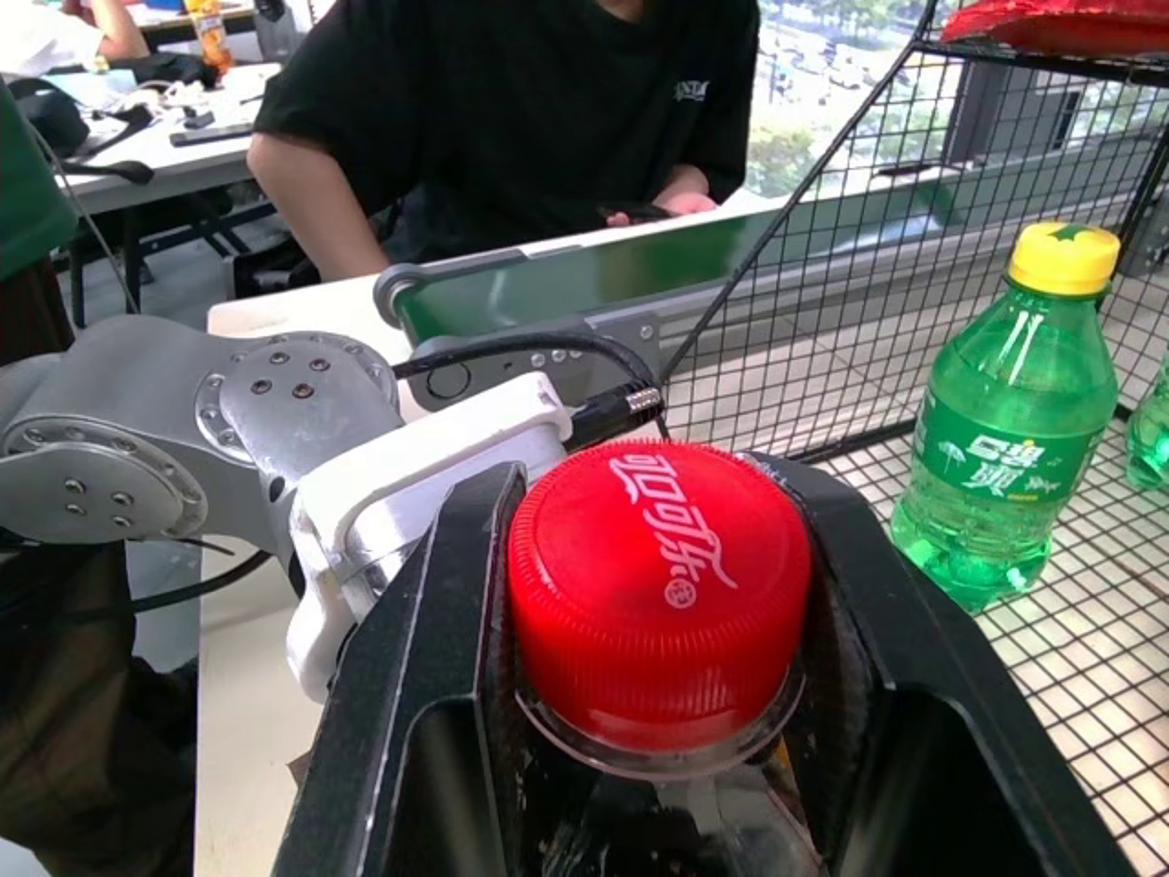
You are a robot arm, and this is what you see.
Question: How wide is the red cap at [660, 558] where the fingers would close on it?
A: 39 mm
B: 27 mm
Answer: B

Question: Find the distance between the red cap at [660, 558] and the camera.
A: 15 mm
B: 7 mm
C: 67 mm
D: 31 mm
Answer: C

